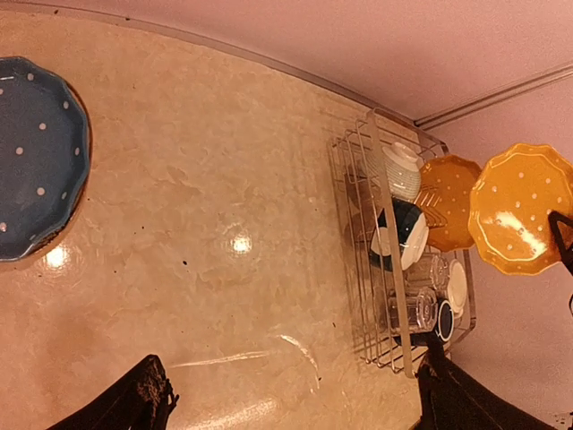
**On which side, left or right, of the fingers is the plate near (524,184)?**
right

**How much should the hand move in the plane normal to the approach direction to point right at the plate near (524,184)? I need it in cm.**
right: 33.7 centimeters / down: 3.2 centimeters

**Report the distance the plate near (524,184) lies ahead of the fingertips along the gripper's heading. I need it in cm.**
about 28.1 centimeters

